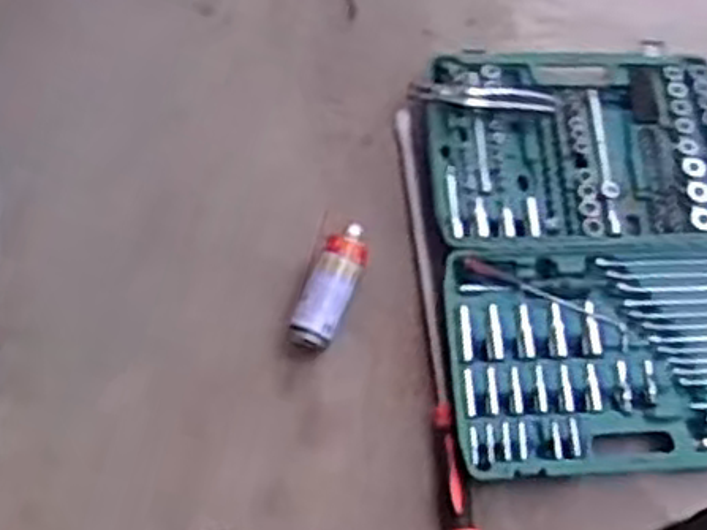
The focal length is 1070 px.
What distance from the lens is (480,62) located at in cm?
160.3

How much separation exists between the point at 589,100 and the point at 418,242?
34.4cm

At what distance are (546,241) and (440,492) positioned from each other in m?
0.387

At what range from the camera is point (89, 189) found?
1594 millimetres

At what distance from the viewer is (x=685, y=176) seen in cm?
158.2

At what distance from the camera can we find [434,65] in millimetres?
1587

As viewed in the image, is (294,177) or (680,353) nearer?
(680,353)

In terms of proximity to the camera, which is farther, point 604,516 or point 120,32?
point 120,32

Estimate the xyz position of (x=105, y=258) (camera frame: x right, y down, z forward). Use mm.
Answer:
(-367, -9, 1588)

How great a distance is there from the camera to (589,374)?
145.2 centimetres

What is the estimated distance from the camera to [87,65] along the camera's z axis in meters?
1.586

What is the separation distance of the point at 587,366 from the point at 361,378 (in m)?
0.310

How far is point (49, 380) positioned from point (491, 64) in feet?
2.608

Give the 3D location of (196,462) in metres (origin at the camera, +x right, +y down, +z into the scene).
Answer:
(-0.220, 0.279, 1.510)

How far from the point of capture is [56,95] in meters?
1.576

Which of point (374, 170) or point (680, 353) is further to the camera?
point (374, 170)

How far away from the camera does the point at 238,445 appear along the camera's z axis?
1.534 metres

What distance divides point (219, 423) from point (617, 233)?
2.100ft

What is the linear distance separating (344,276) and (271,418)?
0.790 ft

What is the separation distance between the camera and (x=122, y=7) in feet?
5.207

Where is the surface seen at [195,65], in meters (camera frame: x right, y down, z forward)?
(-0.238, -0.300, 1.613)
